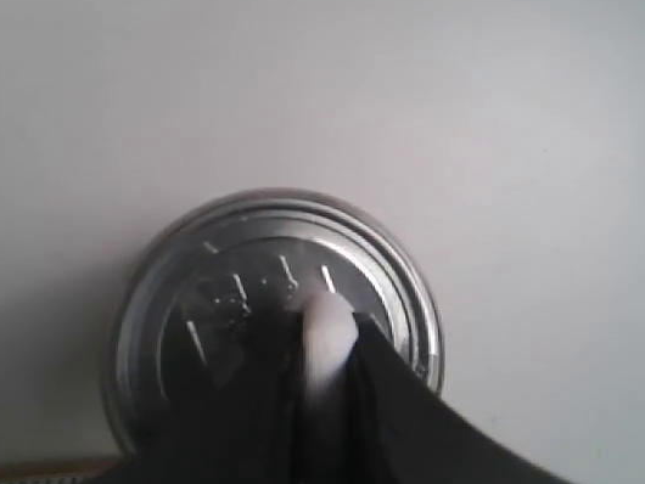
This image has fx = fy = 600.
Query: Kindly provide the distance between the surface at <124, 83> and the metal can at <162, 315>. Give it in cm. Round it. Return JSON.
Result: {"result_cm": 15}
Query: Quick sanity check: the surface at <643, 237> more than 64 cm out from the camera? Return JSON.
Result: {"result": false}
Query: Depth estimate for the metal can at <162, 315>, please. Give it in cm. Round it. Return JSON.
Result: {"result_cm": 13}
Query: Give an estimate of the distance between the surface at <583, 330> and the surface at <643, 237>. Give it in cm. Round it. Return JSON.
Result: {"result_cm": 5}
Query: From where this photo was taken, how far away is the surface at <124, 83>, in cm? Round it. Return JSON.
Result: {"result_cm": 24}
